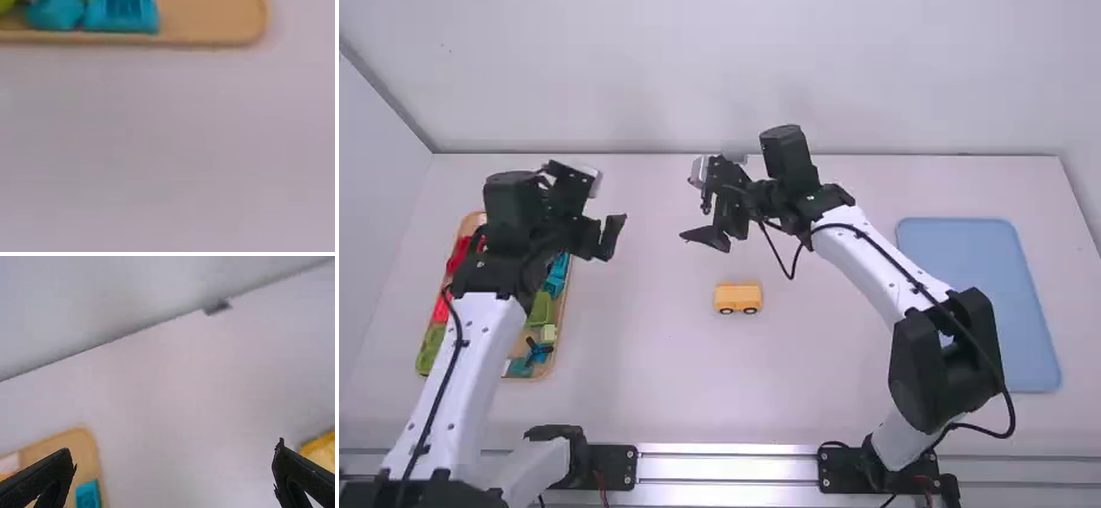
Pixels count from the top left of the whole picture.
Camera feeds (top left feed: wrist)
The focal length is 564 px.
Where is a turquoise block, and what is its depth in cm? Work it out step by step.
Location: (122, 13)
Endpoints: (85, 13), (158, 13)
Size in pixels = 158 - 85 = 73 px
True size ≈ 6.0 cm
Depth = focal length * true size / size in pixels = 564 * 6.0 / 73 = 46.4 cm
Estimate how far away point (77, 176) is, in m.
0.389
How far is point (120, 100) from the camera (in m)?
0.436
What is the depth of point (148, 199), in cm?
38.5
